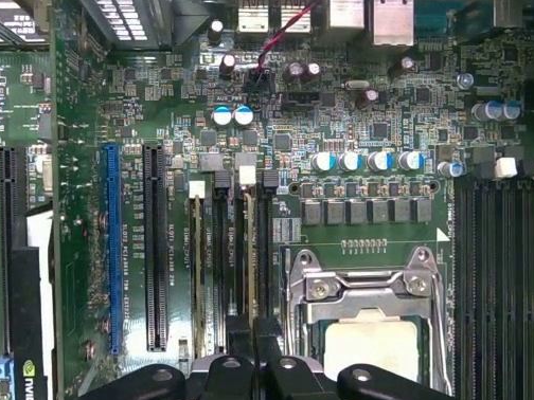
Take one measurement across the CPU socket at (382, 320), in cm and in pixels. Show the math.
Physical size ≈ 7.7 cm
Edge pixels: (285, 323), (445, 319)
Apparent size = √((445 − 285)² + (323 − 319)²) = 160 px
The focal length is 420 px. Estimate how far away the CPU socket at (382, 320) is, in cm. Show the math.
Distance = focal length × physical size / apparent size = 420 × 7.7 / 160 = 20.2 cm
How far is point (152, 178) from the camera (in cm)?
18.1
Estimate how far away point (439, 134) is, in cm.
19.6
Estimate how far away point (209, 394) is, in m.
0.087
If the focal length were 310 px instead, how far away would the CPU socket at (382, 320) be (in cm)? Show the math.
Distance = focal length × physical size / apparent size = 310 × 7.7 / 160 = 14.9 cm
